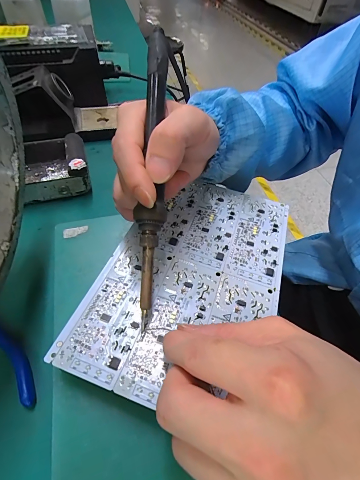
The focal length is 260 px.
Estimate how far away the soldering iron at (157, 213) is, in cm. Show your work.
Edges: (152, 32), (148, 321)
Real size across the line of sight ~ 19.5 cm
Size in the image = sqrt((152 - 148)**2 + (321 - 32)**2) = 289 px
Distance from the camera = focal length * real size / size in the image = 260 * 19.5 / 289 = 17.5 cm
